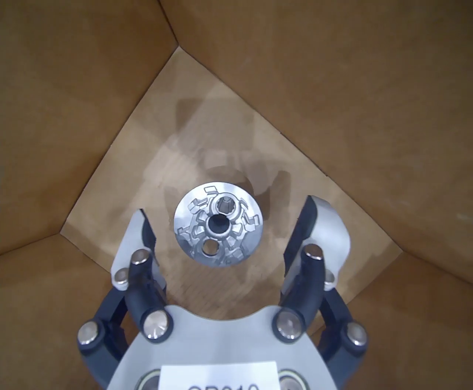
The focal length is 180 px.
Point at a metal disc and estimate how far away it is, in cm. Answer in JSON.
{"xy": [218, 228], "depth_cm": 12.0}
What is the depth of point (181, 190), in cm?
17.1
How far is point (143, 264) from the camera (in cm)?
7.8
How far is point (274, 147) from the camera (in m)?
0.162
